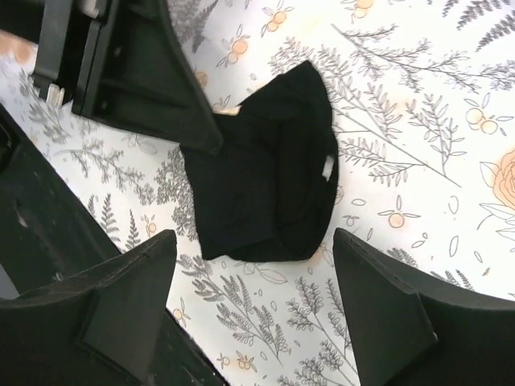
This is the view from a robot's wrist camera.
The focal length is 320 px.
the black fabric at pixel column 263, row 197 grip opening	10.1 cm
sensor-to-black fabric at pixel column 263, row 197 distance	20.6 cm
